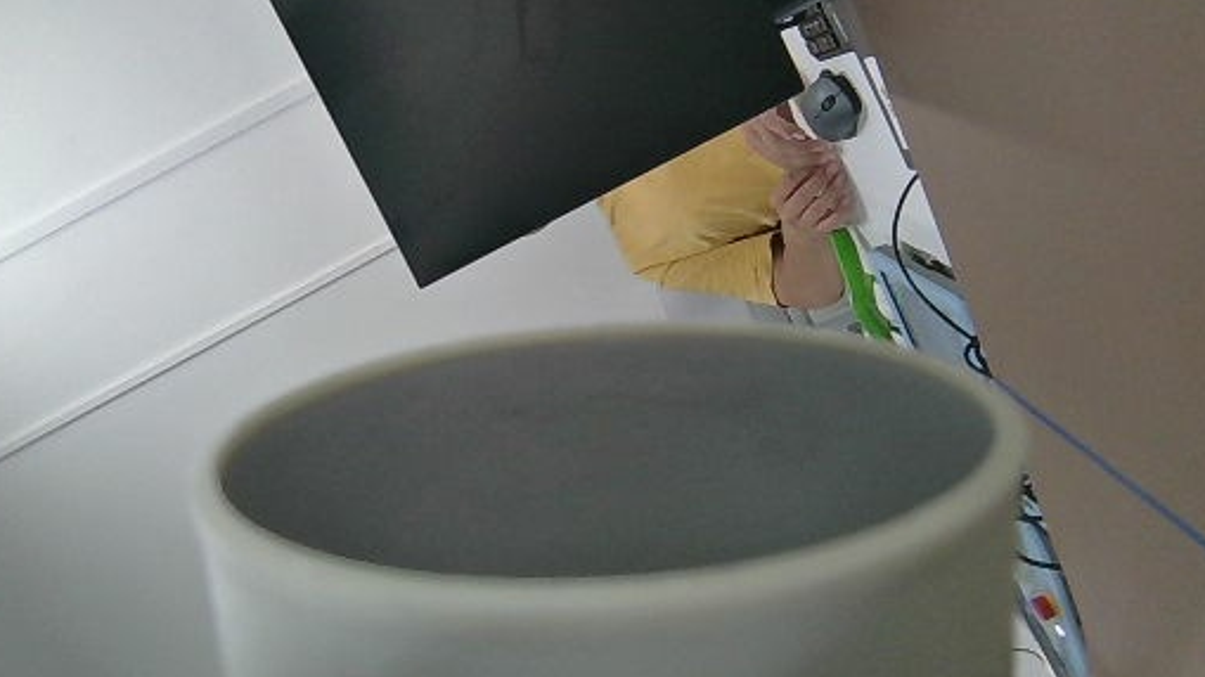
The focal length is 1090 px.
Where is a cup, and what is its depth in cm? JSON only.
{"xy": [664, 588], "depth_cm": 8.0}
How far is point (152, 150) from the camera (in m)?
2.555
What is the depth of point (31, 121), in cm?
249.2
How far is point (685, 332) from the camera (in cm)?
15.0
